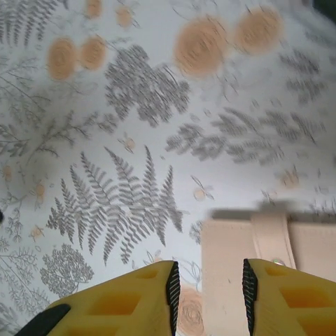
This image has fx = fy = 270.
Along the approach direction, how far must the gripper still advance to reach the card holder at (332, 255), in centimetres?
5 cm

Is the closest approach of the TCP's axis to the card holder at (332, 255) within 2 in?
no

